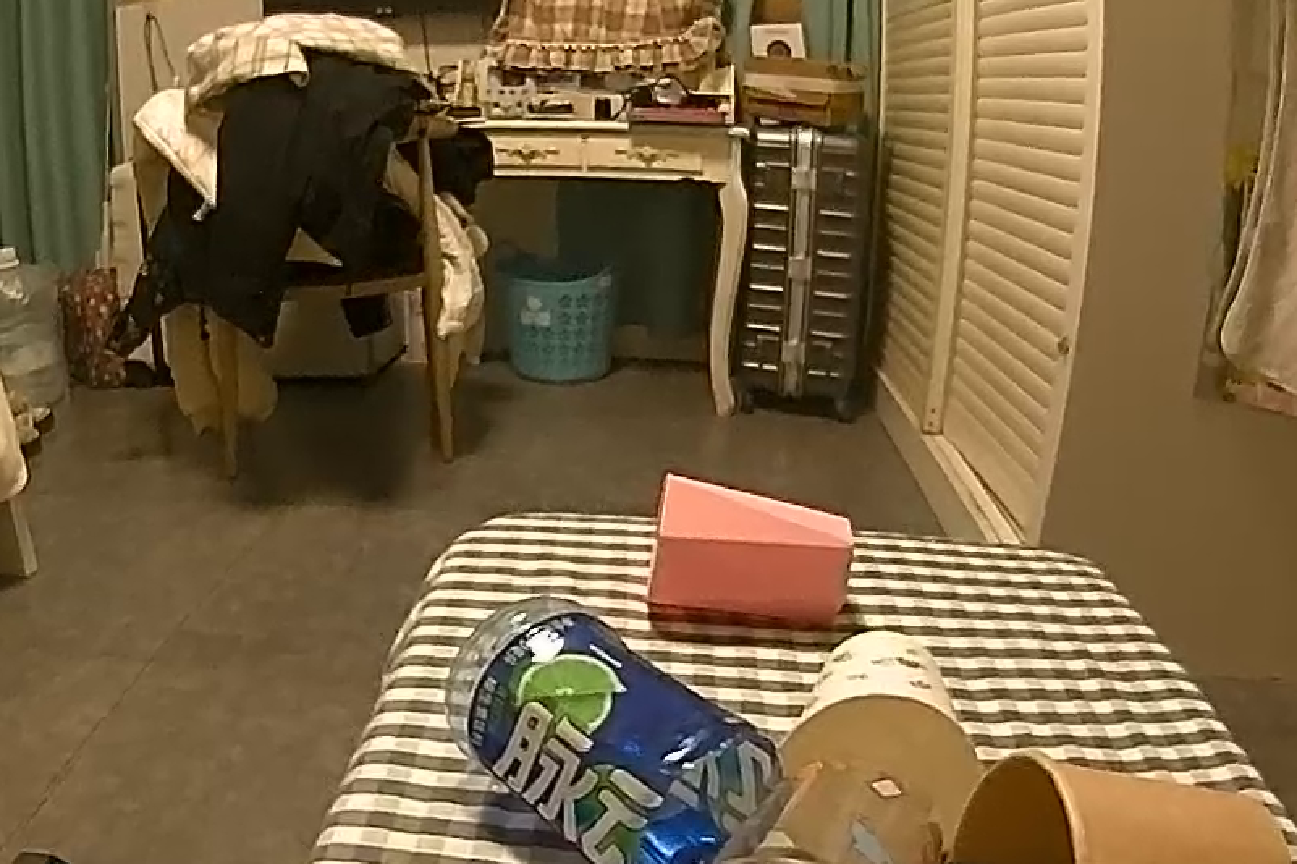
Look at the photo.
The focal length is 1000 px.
Operator: In this image, would the white printed cup located at x=878, y=722 be right or left of the blue can-shaped cup located at x=612, y=746?
Robot: right
Operator: quick one: in the image, would the pink box located at x=749, y=576 go down or up to get to the white printed cup located at x=878, y=722?
Robot: down
Operator: Can you tell whether the pink box located at x=749, y=576 is farther from the camera or closer to it than the white printed cup located at x=878, y=722?
Robot: farther
Operator: Is the pink box located at x=749, y=576 narrow enough to fit between gripper fingers that open to 0.028 m? Return a boolean.
Robot: false
